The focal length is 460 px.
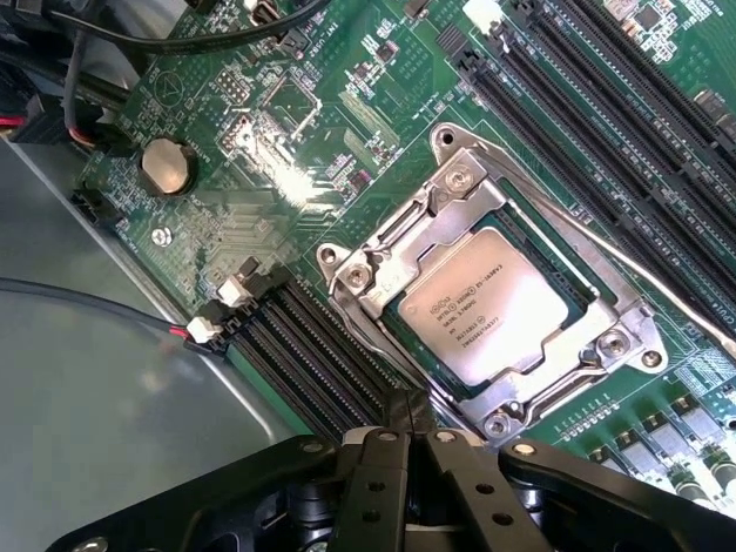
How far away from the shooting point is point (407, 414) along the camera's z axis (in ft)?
0.42

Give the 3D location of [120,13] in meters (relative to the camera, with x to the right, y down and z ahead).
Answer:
(-0.098, -0.104, 0.182)

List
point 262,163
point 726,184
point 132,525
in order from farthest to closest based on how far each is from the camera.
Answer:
point 262,163 → point 726,184 → point 132,525

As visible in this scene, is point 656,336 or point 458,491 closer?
point 458,491

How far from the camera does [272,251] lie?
170 millimetres

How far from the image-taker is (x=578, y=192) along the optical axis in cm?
13.6

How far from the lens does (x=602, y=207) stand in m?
0.14

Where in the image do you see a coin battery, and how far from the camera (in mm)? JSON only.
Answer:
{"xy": [167, 167], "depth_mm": 169}

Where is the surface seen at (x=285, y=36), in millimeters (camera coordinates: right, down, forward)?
(-27, -78, 151)

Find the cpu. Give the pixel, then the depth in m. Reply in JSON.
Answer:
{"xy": [495, 303], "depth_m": 0.145}

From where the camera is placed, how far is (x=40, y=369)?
133 mm

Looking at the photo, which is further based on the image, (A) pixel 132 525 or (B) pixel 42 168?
(B) pixel 42 168

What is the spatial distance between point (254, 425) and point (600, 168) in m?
0.15

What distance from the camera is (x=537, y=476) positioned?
0.09 meters

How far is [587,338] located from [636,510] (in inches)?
2.73

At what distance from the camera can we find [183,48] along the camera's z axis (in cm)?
13.5

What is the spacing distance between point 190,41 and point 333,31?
1.74 inches

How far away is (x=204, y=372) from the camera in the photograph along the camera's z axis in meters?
0.18
